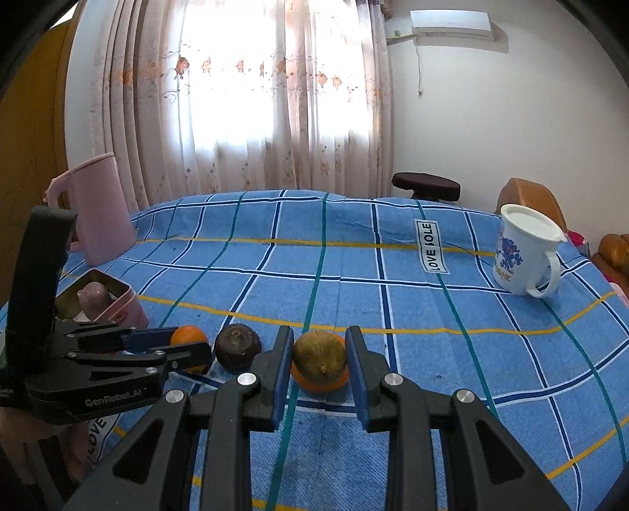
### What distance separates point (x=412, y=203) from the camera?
35.4 centimeters

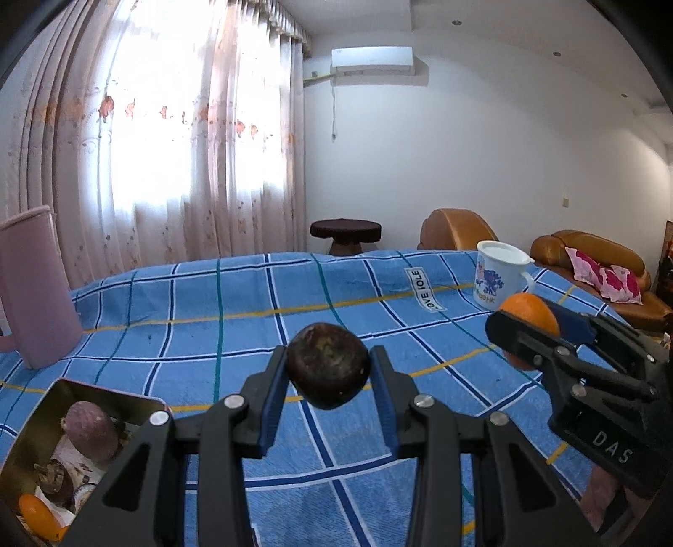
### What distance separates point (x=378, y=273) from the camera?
39.6 centimeters

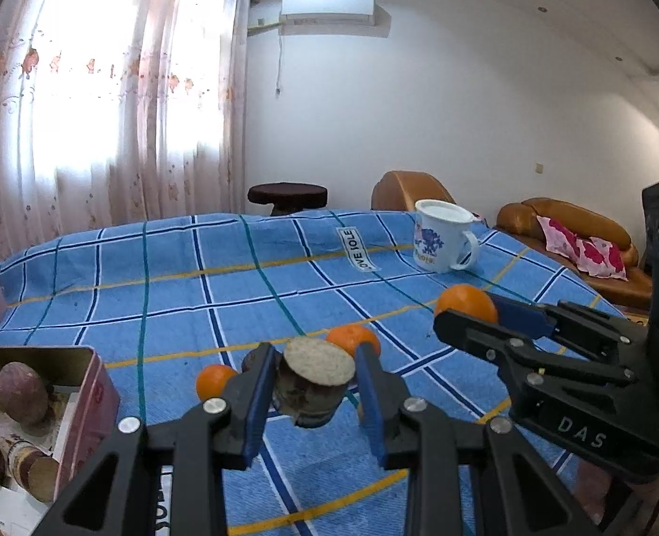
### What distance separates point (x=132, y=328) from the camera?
24.5 centimeters

